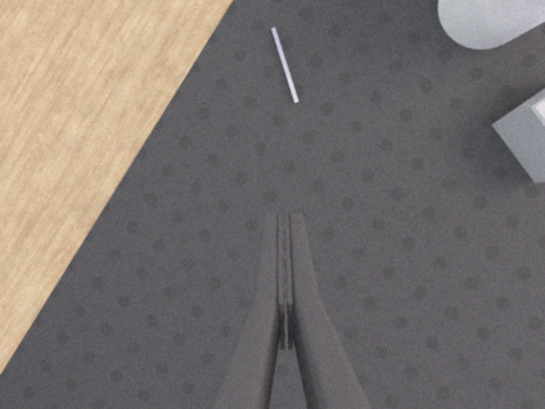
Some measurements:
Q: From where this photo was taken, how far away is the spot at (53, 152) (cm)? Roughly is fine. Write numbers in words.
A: one hundred twenty-six centimetres
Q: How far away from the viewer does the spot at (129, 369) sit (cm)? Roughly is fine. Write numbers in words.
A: twenty-eight centimetres
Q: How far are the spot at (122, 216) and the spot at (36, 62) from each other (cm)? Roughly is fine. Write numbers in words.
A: one hundred twenty-eight centimetres
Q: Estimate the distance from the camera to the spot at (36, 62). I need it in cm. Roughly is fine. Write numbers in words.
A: one hundred twenty-seven centimetres
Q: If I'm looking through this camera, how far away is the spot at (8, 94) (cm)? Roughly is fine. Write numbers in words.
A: one hundred twenty-seven centimetres
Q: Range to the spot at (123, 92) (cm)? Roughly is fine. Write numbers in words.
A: one hundred twenty-four centimetres
